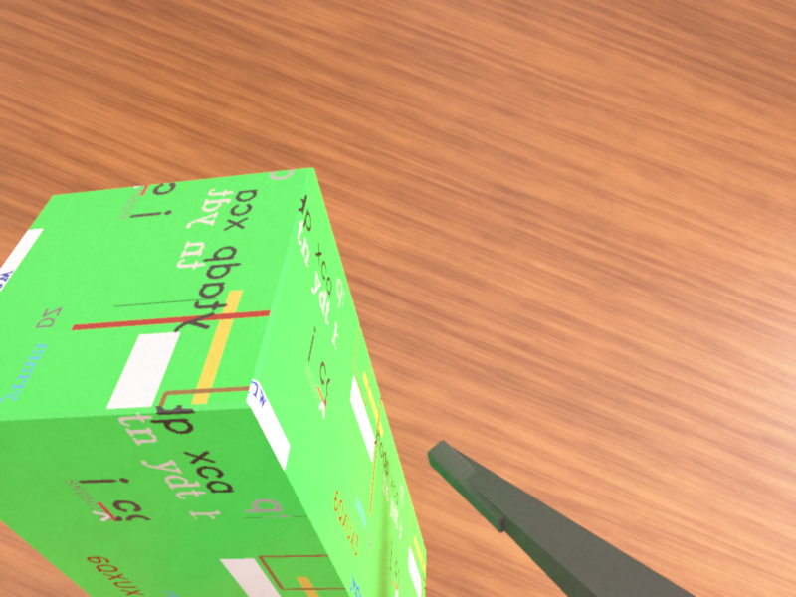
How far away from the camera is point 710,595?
1.239ft

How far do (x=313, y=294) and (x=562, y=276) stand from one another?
11.90 inches

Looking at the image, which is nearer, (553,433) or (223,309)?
(223,309)

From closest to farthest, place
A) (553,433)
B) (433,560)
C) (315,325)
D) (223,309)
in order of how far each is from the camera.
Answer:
(223,309) < (315,325) < (433,560) < (553,433)

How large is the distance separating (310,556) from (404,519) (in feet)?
0.346

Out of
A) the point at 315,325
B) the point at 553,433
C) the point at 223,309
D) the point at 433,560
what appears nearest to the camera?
the point at 223,309

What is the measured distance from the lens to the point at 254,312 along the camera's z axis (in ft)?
0.404

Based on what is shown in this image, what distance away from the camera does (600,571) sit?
171mm

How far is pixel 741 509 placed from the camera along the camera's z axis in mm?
392

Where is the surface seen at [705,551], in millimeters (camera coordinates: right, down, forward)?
(177, 146, 384)

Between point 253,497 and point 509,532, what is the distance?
0.094 metres

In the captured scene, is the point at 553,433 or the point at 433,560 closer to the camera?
the point at 433,560

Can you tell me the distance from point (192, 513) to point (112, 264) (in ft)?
0.179

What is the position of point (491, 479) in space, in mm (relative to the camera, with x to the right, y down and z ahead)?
(28, 54, 200)

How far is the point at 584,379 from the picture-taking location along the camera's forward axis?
0.407m

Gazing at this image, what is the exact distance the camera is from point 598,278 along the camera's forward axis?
426 millimetres

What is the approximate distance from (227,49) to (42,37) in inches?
4.83

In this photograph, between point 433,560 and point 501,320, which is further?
point 501,320

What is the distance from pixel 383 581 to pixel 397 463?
0.156 ft

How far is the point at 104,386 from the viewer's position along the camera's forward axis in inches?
4.56

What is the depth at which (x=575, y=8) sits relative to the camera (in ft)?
1.582

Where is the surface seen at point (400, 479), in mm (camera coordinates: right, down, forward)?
(1, 66, 244)

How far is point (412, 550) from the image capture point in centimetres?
25.9
